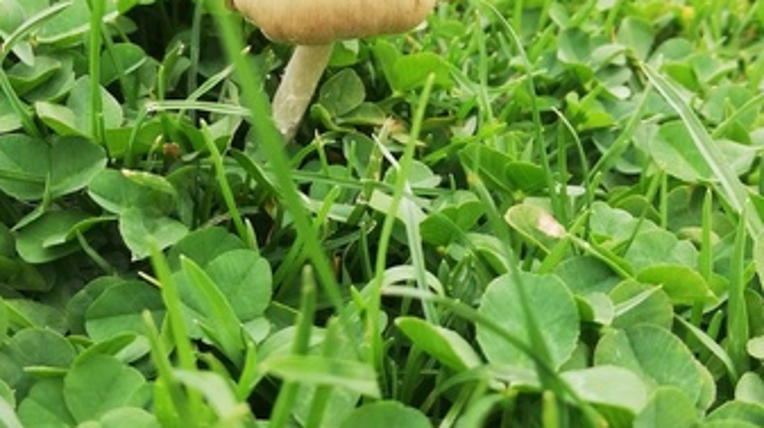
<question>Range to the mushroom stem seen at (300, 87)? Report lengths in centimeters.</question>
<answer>about 26.6 centimeters</answer>
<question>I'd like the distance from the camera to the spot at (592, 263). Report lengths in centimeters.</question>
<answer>about 24.5 centimeters</answer>
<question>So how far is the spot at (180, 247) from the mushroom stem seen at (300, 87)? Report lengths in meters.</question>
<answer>about 0.039 meters</answer>
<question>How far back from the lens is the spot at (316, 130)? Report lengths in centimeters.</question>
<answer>about 27.3 centimeters</answer>
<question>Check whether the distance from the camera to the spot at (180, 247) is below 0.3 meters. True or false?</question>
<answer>true</answer>
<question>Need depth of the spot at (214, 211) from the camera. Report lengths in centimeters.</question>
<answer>about 26.0 centimeters</answer>
